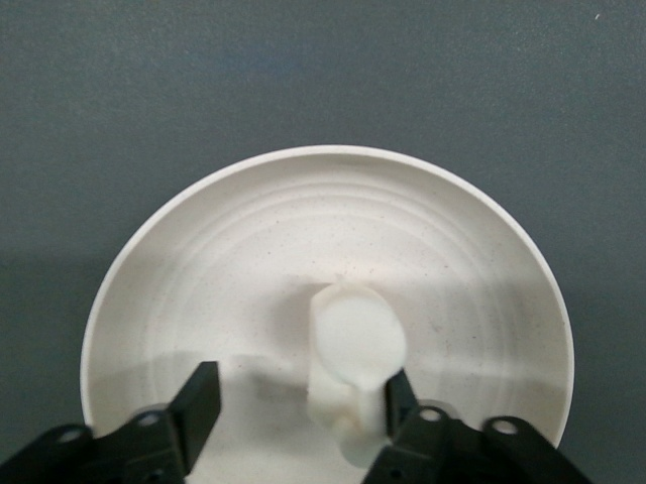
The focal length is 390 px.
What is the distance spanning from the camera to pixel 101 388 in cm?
15.9

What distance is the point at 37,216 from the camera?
0.167 metres

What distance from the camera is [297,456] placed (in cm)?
19.0

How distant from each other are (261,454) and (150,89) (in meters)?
0.173

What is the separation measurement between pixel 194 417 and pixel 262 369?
56 mm

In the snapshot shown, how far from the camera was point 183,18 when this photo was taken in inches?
6.07

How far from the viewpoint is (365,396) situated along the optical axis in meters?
0.140

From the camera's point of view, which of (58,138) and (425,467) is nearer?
(425,467)

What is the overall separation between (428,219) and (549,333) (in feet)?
0.230

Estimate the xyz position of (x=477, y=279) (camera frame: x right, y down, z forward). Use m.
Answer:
(0.066, 0.015, 0.171)

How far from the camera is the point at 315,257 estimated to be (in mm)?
171

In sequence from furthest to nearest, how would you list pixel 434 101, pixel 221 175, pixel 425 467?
pixel 434 101 → pixel 221 175 → pixel 425 467

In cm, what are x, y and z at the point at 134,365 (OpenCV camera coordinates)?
(-8.4, 5.2, 17.0)

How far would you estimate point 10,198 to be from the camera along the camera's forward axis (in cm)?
16.5

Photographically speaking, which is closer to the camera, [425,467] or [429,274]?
[425,467]

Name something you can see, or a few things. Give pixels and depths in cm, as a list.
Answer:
- off-white bun (352, 349): 14.3 cm
- plate (333, 202): 16.5 cm

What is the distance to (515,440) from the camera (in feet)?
0.324

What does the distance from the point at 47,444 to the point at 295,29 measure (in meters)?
0.161
